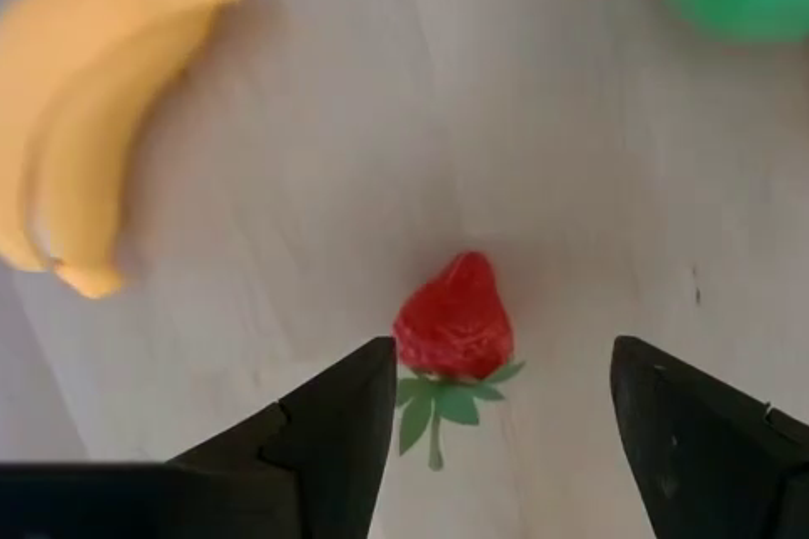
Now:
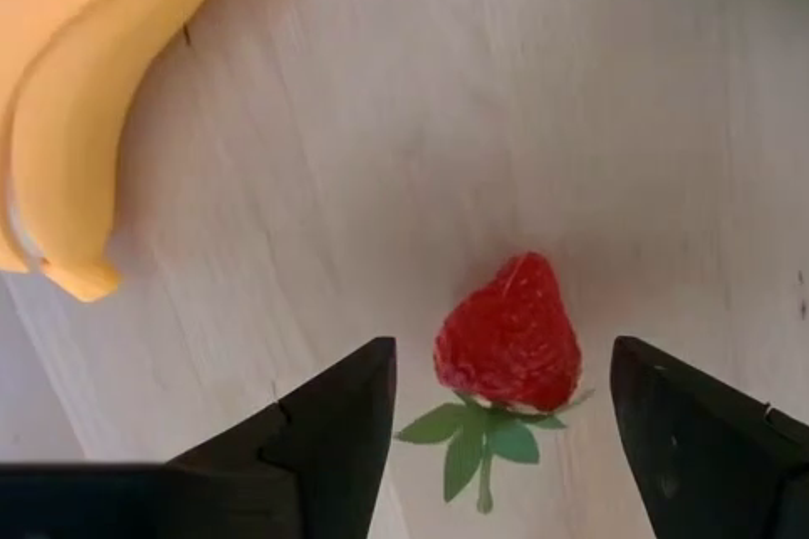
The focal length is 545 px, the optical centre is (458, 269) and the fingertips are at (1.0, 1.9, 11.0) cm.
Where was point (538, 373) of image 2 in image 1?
[475, 349]
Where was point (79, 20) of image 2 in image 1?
[90, 72]
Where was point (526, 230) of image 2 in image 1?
[466, 234]
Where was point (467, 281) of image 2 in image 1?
[417, 275]
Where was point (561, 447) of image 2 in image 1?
[498, 411]
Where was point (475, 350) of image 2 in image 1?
[425, 332]
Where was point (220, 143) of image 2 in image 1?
[210, 165]
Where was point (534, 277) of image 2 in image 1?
[473, 271]
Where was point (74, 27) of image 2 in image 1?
[85, 78]
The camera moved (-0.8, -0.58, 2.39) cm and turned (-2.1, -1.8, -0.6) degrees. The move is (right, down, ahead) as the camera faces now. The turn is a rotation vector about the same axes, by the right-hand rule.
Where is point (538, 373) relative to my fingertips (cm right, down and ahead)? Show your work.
Same point in image 1: (475, 349)
Lens distortion: small
Corrected for the turn = (475, 349) rotated by (2.1, 1.8, 0.6) degrees = (491, 329)
Shift in x = 491 - 538 = -47 px
Pixels from centre = 491 - 458 = 33 px
Depth = (focal length * move right - pixels from centre * move ahead) / shift = (545 * (-0.8) - 33 * 2.39) / (-47) = (-436 - 78.87) / (-47) = -514.87 / (-47) = 11.0 cm
Right of the camera = (x - centre x) * depth / focal length = (538 - 458) * 11.0 / 545 = 1.6 cm
Down from the camera = (y - centre y) * depth / focal length = (373 - 269) * 11.0 / 545 = 2.1 cm
Offset = (right, down, depth) - fingertips = (1.6, 2.1, 11.0) - (1.0, 1.9, 11.0) = (0.6, 0.2, 0.0) cm
If I closed now, would that point be between the fingertips? yes
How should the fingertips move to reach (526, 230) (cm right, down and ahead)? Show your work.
Same point in image 1: (466, 234)
Lens distortion: small
Corrected for the turn = (466, 234) rotated by (2.1, 1.8, 0.6) degrees = (484, 214)
Shift in x = 484 - 526 = -42 px
Pixels from centre = 484 - 458 = 26 px
Depth = (focal length * move right - pixels from centre * move ahead) / shift = (545 * (-0.8) - 26 * 2.39) / (-42) = (-436 - 62.14) / (-42) = -498.14 / (-42) = 11.9 cm
Right of the camera = (x - centre x) * depth / focal length = (526 - 458) * 11.9 / 545 = 1.5 cm
Down from the camera = (y - centre y) * depth / focal length = (230 - 269) * 11.9 / 545 = -0.9 cm
Offset = (right, down, depth) - fingertips = (1.5, -0.9, 11.9) - (1.0, 1.9, 11.0) = (0.5, -2.8, 0.9) cm
If I closed now, would that point be between the fingertips? no
